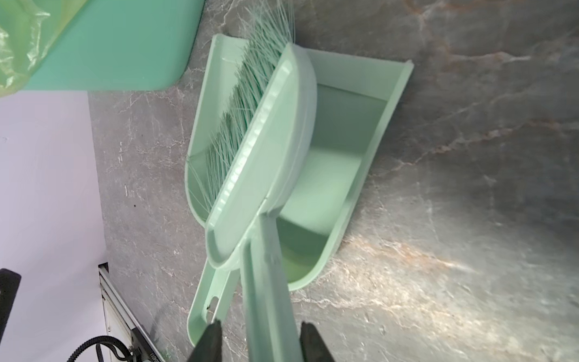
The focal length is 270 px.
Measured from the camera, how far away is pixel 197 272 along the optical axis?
28.6cm

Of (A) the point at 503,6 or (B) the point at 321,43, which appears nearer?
(A) the point at 503,6

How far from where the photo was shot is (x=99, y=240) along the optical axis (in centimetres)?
59.8

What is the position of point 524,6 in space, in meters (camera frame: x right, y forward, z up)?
(0.080, 0.104, 0.056)

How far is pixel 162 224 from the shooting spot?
33.1cm

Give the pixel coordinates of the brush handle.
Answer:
(268, 285)

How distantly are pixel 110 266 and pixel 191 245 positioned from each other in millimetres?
395

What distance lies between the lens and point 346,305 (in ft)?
0.55

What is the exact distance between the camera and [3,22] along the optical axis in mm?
123

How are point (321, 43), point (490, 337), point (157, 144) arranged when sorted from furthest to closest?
point (157, 144) > point (321, 43) > point (490, 337)

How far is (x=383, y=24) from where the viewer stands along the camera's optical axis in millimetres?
133

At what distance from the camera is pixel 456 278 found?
13.0 cm

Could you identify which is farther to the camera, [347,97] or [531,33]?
[347,97]

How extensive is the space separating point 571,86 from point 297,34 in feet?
0.39

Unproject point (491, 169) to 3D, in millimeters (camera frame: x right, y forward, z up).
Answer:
(78, 116, 4)

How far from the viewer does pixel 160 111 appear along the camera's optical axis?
0.949 feet

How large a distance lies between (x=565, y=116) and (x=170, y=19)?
0.22 meters

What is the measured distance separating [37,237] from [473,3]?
0.73 meters
